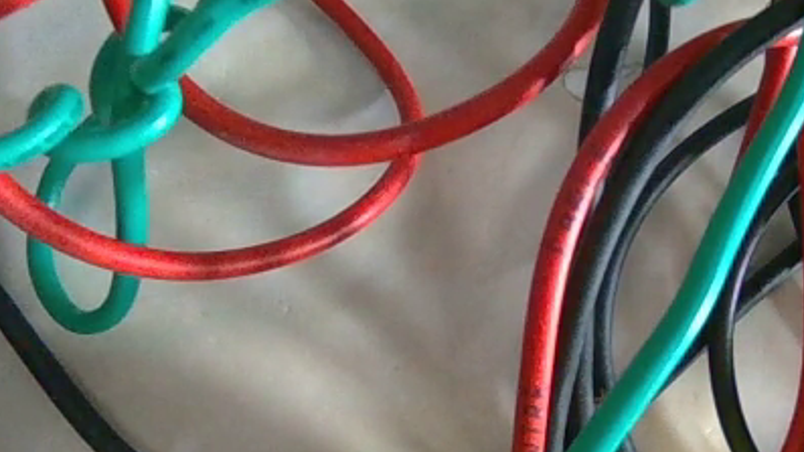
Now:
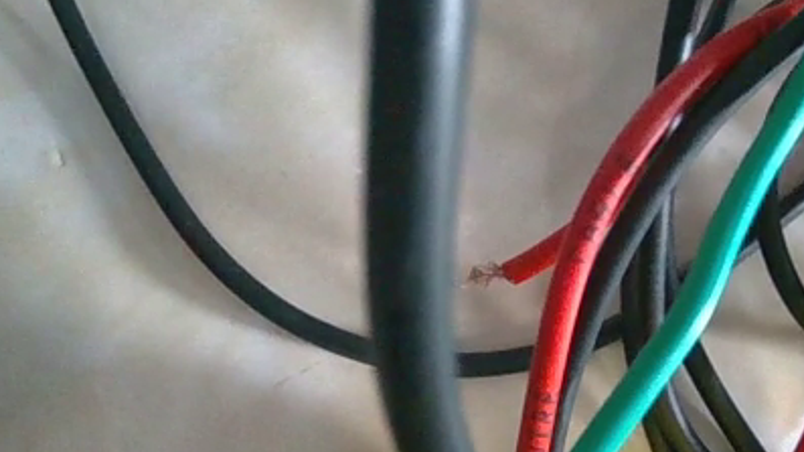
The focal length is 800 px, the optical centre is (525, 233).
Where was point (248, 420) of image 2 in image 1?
out of view
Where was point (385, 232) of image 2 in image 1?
moved
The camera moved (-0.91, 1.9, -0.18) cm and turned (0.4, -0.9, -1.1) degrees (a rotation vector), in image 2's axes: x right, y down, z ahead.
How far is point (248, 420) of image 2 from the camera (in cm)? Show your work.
In image 1: out of view, so can't triangulate
Estimated depth ≈ 10.1 cm
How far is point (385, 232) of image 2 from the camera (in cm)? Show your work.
In image 1: it moved, so can't triangulate
Estimated depth ≈ 3.7 cm
